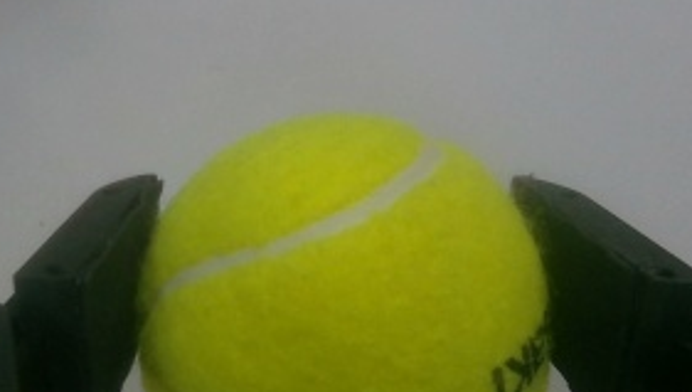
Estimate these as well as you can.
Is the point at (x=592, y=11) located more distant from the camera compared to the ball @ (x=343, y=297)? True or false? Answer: true
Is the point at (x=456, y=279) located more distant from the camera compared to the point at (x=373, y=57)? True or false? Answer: false
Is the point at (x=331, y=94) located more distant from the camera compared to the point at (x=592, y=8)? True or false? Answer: false
